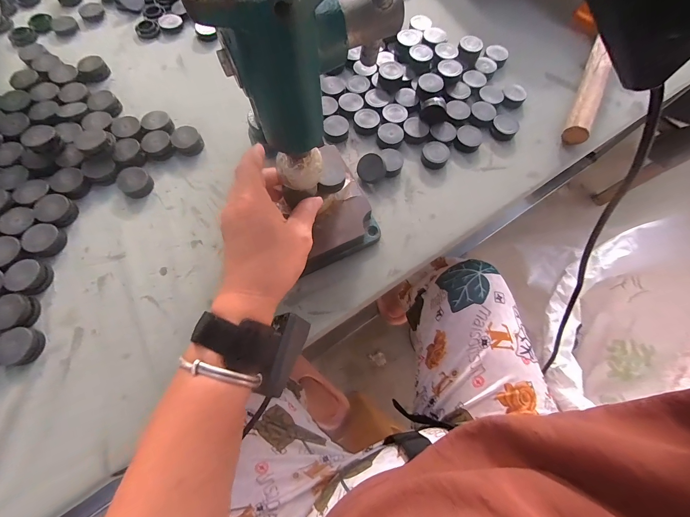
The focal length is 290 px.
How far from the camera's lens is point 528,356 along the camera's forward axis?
1.172ft

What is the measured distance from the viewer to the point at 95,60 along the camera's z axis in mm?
389

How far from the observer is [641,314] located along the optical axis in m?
0.55

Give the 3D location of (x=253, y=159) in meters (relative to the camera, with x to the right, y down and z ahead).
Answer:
(-0.075, -0.081, 0.239)

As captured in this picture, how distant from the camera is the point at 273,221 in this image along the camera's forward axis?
222 millimetres

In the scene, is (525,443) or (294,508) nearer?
(525,443)

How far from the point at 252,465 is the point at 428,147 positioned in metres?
0.43

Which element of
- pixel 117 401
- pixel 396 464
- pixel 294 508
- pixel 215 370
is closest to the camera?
pixel 215 370

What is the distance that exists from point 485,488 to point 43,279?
1.421ft

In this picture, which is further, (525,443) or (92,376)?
(92,376)

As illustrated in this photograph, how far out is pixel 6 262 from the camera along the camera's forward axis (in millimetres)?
292

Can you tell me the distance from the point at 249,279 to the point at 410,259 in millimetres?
178

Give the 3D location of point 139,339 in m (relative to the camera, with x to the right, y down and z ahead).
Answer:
(-0.197, 0.078, 0.279)

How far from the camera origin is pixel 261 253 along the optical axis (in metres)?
0.22

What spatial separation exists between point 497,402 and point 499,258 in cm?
39.7

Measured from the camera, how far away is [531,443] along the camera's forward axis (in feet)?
0.70

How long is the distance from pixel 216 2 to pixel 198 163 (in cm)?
26.2

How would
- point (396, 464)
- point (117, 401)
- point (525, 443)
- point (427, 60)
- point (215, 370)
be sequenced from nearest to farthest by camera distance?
point (215, 370), point (525, 443), point (117, 401), point (396, 464), point (427, 60)

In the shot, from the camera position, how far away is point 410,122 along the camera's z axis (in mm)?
379

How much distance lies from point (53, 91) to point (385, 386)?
0.95 meters

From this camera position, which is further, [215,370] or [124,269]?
[124,269]

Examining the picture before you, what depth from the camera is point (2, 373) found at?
0.877 ft

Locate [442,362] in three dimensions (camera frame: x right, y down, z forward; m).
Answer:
(0.129, 0.138, 0.385)
